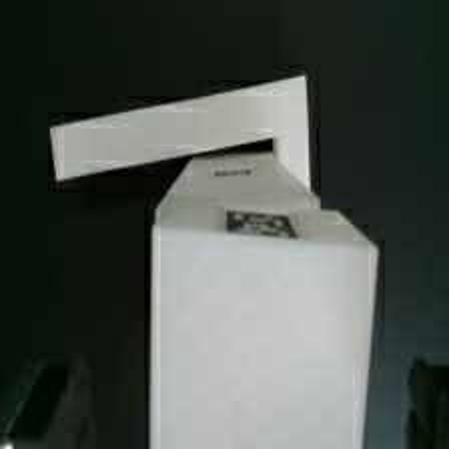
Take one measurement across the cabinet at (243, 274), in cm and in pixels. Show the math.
Real size ≈ 5.9 cm
Opposite edges: (151, 307), (360, 234)
Size in the image = √((360 − 151)² + (307 − 234)²) = 221 px
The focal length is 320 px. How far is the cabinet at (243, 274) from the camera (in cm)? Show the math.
Depth = focal length × real size ÷ size in the image = 320 × 5.9 ÷ 221 = 8.5 cm
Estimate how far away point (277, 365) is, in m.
0.086
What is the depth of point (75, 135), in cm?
21.0
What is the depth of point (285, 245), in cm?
8.3
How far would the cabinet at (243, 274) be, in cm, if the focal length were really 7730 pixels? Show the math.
Depth = focal length × real size ÷ size in the image = 7730 × 5.9 ÷ 221 = 206.4 cm
